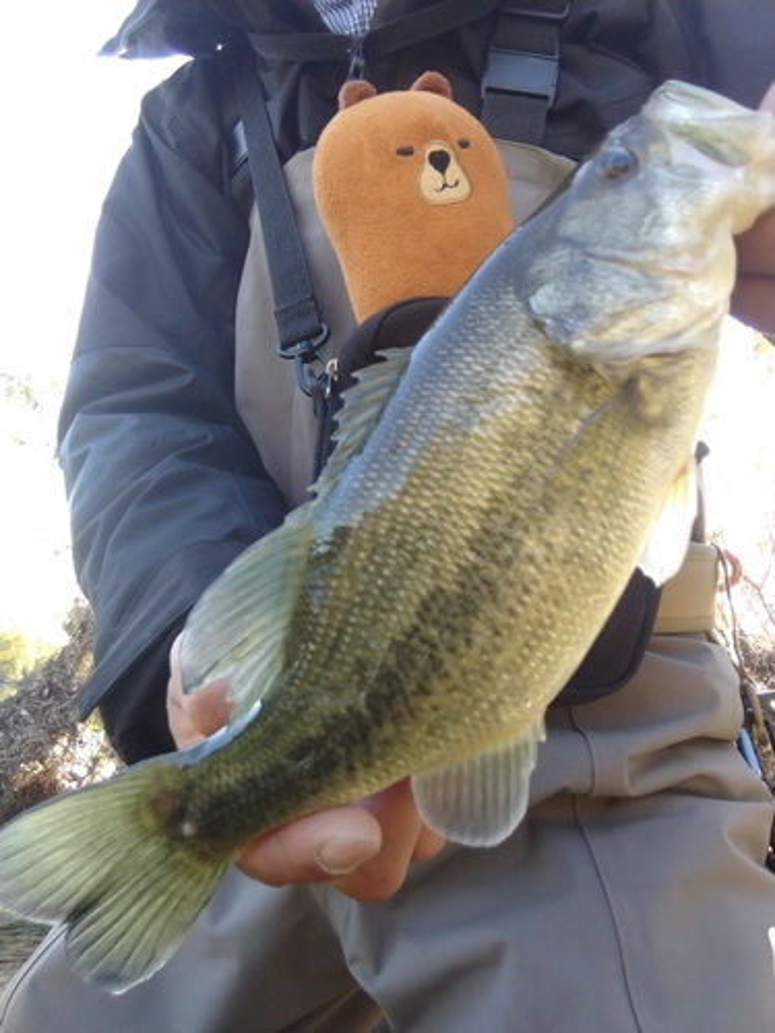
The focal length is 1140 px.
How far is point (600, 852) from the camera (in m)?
0.686
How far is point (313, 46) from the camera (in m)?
0.839
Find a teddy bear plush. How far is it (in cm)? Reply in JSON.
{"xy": [408, 193], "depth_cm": 70.1}
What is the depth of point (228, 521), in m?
0.814
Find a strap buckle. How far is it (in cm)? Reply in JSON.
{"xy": [521, 75], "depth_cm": 80.5}
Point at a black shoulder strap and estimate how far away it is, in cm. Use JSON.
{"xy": [280, 222], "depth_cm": 81.4}
